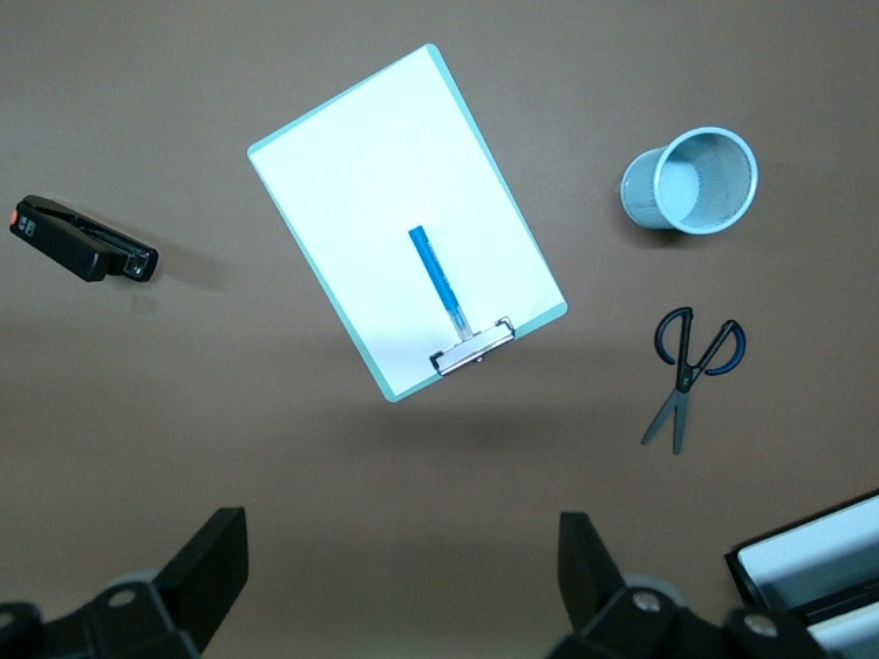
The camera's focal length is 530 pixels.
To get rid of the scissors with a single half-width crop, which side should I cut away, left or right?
right

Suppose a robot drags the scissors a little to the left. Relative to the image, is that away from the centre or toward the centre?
toward the centre

